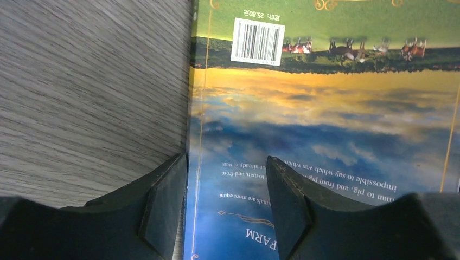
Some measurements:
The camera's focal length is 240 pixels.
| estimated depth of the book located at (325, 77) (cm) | 14.6 |
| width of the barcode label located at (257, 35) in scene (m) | 0.030 |
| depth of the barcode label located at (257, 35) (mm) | 137 |
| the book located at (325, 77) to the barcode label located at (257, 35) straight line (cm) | 4.9 |
